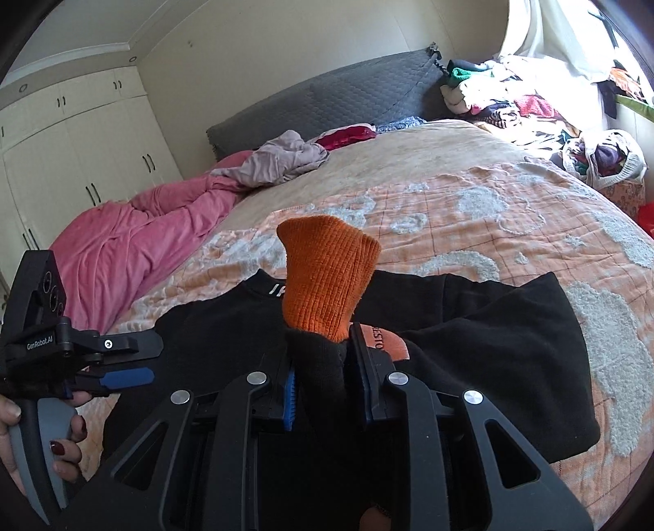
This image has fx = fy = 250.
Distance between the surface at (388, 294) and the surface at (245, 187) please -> ~1.096 metres
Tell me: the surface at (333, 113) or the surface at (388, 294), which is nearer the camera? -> The surface at (388, 294) is nearer.
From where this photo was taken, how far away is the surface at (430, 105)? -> It's 1.462 metres away.
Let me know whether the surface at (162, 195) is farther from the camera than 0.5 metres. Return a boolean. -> true
